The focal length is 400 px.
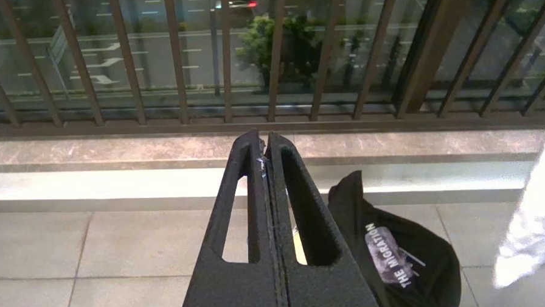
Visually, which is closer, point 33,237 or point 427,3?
point 427,3

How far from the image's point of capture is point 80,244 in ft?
3.98

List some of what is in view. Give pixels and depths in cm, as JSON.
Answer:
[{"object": "tiled floor", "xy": [20, 278], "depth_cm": 112.4}]

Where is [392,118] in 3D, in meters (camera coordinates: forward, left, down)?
(1.214, -0.349, -0.103)

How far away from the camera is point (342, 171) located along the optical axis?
126.1 cm

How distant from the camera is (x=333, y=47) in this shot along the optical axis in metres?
1.05

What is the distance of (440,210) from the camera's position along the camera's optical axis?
1399mm

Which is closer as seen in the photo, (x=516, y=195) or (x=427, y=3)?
(x=427, y=3)

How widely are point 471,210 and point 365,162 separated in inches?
18.81

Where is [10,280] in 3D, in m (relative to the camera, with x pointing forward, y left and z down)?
(1.119, 0.805, 0.390)

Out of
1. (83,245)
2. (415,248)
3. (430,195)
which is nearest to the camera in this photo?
(415,248)

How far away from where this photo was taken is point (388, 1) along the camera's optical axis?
0.95 meters

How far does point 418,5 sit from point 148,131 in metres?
0.79

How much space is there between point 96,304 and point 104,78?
65.2 centimetres

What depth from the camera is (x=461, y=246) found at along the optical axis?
1.31 metres

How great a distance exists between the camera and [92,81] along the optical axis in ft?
3.42

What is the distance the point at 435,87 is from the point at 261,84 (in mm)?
488

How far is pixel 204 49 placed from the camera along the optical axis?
101.0 cm
